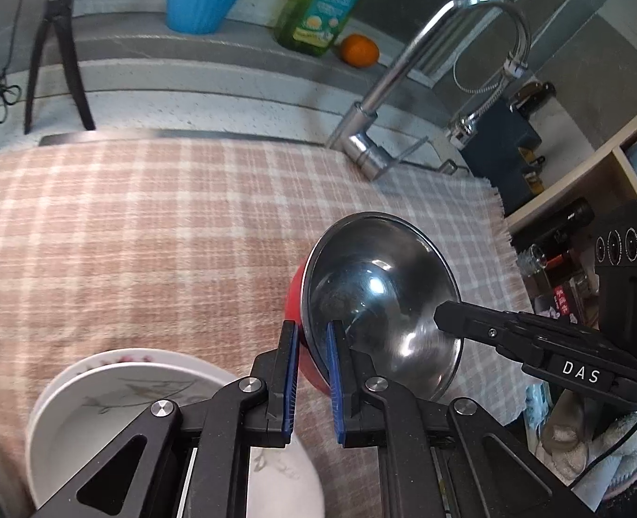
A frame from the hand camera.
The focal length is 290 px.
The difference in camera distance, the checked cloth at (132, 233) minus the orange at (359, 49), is -19.1cm.
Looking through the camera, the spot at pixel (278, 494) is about 13.9cm away.
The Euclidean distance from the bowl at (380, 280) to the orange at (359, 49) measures 42.3cm.
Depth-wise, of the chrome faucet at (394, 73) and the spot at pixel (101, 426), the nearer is the spot at pixel (101, 426).
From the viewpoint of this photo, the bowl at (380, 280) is 18.4cm away.
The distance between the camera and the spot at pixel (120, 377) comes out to 12.1cm.
